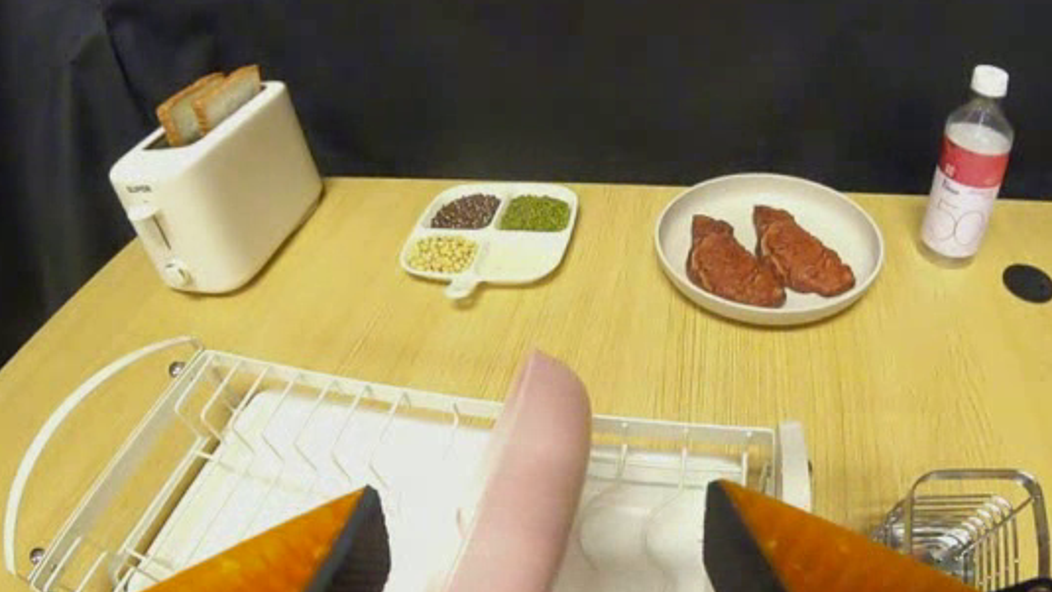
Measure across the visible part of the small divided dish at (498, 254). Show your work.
Actual size ≈ 16.0 cm
Opposite edges: (404, 244), (571, 234)
Apparent size = √((571 - 404)² + (244 - 234)²) = 167 px
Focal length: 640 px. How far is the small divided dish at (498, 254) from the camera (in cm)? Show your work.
Distance from the camera = focal length · actual size / apparent size = 640 · 16.0 / 167 = 61.3 cm
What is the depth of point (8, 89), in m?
0.69
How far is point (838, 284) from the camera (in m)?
0.47
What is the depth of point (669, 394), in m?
0.43
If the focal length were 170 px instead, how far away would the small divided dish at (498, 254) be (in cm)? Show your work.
Distance from the camera = focal length · actual size / apparent size = 170 · 16.0 / 167 = 16.3 cm
